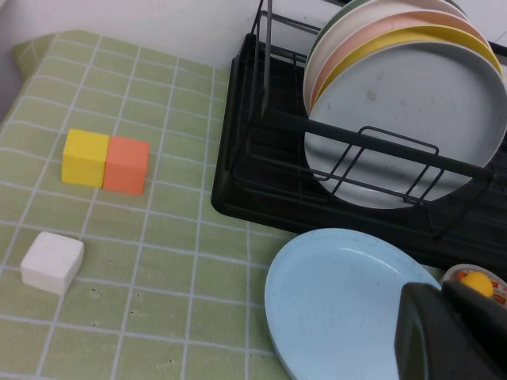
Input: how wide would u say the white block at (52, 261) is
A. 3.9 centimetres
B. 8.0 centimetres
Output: A
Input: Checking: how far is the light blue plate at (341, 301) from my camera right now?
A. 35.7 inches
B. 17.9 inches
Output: B
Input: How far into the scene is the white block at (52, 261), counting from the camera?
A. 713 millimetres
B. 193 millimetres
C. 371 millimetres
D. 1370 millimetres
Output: C
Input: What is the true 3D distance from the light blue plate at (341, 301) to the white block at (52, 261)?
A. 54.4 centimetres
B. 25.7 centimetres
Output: B
